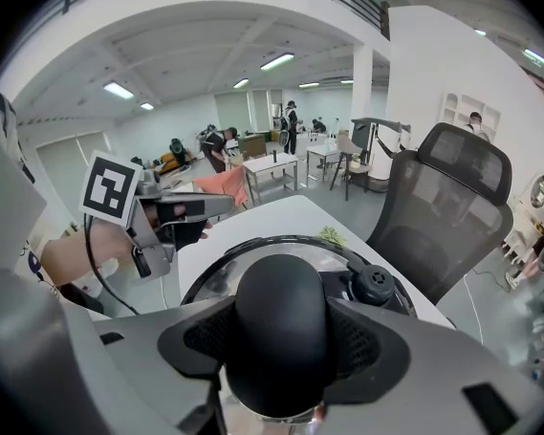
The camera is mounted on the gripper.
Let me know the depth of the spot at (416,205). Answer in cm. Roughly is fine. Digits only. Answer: 40
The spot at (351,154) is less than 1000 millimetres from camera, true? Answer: no
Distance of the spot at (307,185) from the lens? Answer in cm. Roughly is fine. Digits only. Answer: 233
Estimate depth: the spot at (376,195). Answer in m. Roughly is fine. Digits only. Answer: 1.89
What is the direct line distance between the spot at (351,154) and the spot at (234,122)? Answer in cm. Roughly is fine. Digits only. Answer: 450
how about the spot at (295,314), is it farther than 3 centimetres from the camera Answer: yes
